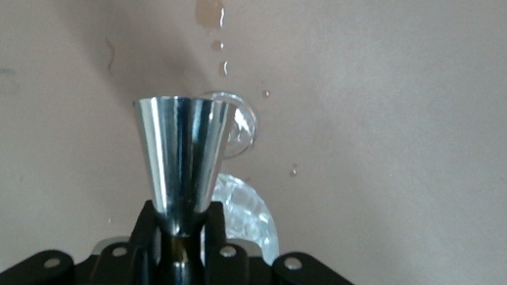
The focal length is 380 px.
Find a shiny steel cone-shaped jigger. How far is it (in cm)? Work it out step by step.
Pixel: (185, 130)
Endpoints: (184, 97), (184, 236)
Size in pixels = 236 - 97 = 139 px
Physical size ≈ 4.9 cm
Depth = focal length × physical size / size in pixels = 380 × 4.9 / 139 = 13.4 cm
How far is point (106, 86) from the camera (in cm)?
34.0
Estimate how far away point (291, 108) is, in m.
0.338
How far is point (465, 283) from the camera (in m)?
0.414
